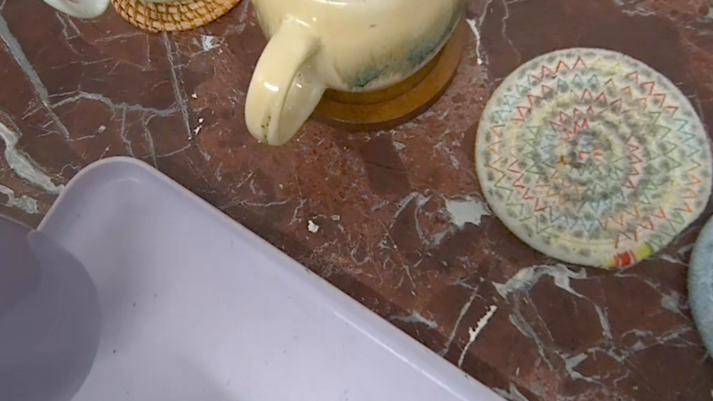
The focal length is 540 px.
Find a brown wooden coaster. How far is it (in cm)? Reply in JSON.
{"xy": [382, 108], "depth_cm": 28.2}
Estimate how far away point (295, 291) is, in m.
0.27
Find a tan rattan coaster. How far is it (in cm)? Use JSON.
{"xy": [191, 12], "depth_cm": 32.6}
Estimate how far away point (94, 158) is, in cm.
31.3
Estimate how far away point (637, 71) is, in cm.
27.2
